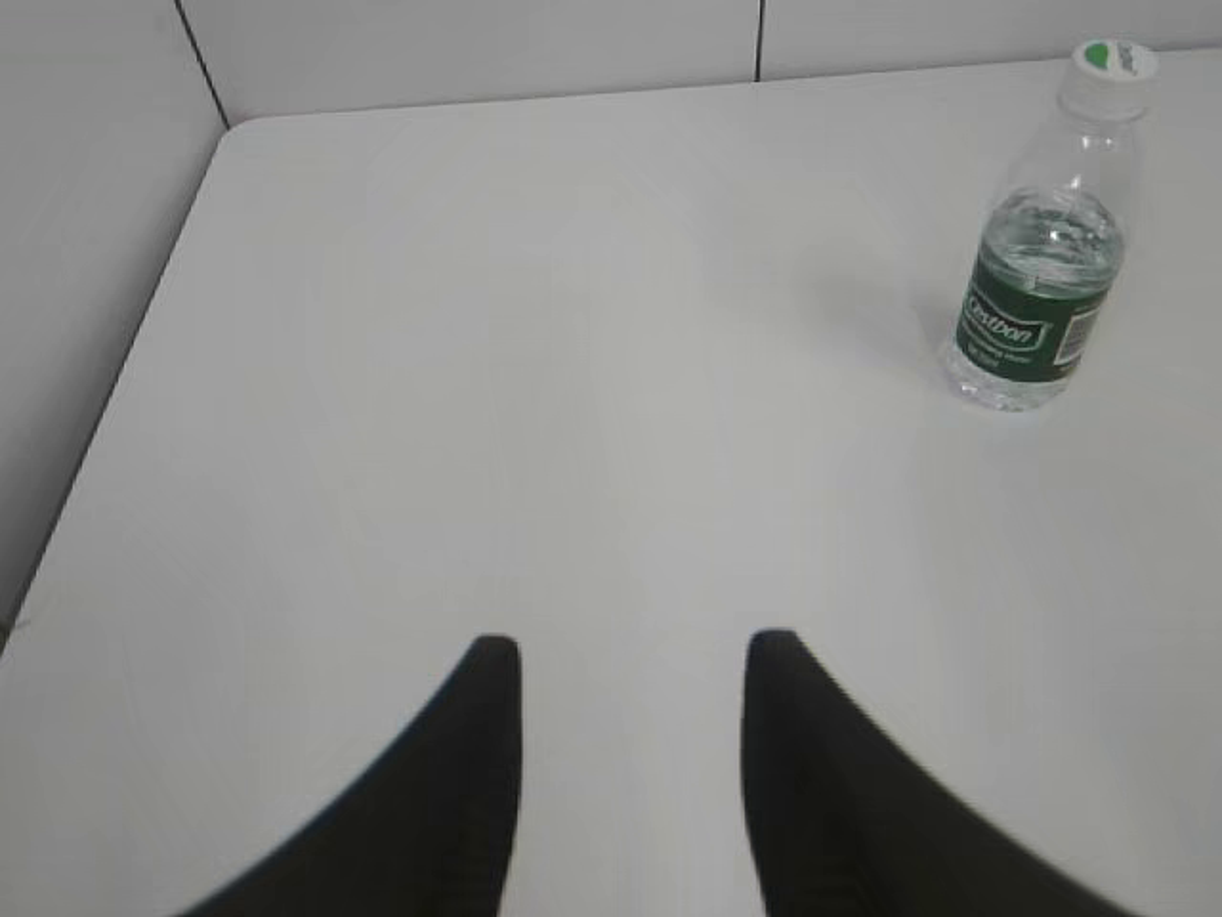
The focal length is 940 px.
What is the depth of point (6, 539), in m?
0.453
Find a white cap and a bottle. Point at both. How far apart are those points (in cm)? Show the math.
White cap: at (1110, 77), depth ≈ 36.9 cm
Bottle: at (1054, 237), depth ≈ 40.4 cm
Offset across the image ≈ 5.5 cm
Depth offset = 40.4 - 36.9 = 3.5 cm
Straight-line distance = √(offset across the image² + depth offset²) = √(5.5² + 3.5²) = 6.5 cm
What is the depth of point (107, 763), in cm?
36.6
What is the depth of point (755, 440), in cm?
46.0
